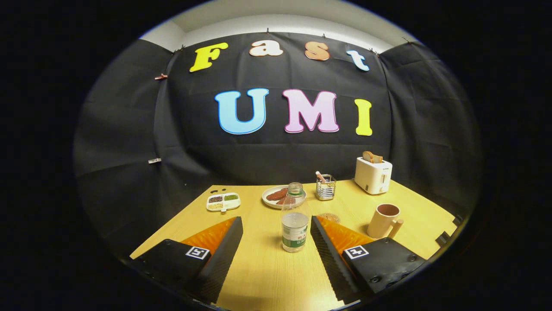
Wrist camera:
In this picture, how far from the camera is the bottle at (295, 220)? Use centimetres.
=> That's 25.3 centimetres.
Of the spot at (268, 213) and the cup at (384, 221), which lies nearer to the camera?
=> The cup at (384, 221).
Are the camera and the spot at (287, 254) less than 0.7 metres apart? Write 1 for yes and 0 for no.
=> 1
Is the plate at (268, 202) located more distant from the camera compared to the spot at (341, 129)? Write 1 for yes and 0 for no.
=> 0
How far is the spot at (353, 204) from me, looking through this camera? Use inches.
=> Looks like 20.0 inches.
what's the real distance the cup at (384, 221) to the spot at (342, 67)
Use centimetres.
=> Just about 115.3 centimetres.
